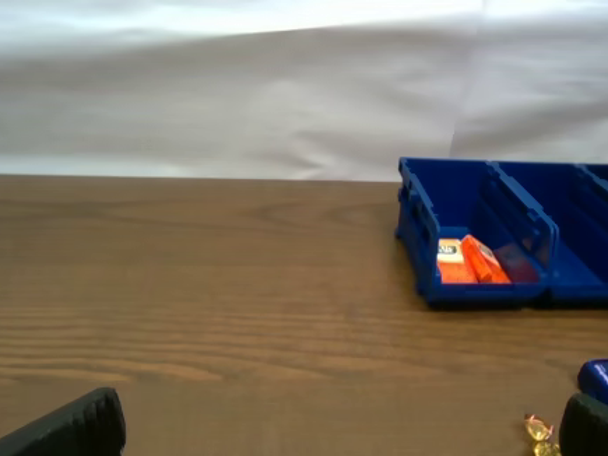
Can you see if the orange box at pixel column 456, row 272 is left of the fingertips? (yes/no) No
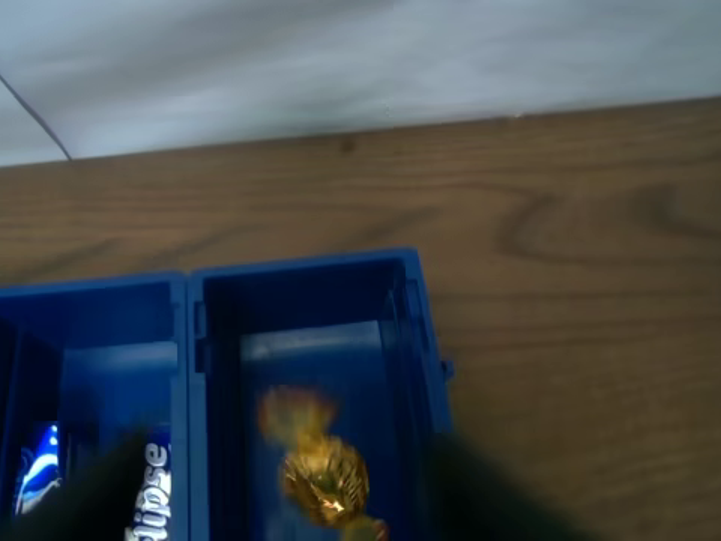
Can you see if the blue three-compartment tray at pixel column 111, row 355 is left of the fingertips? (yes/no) Yes
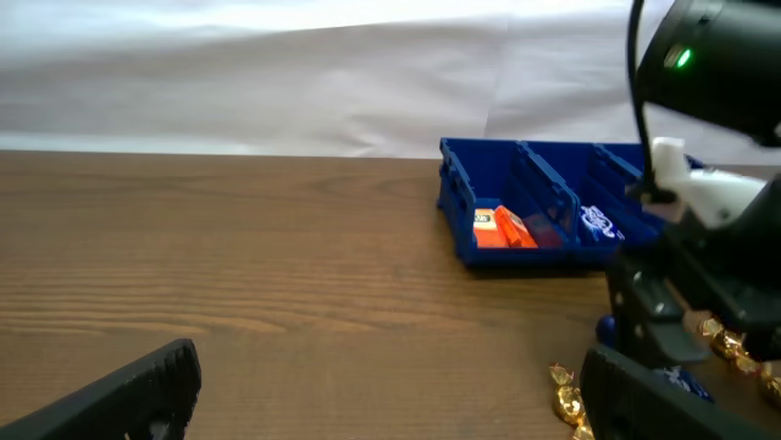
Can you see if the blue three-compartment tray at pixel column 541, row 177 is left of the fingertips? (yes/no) No
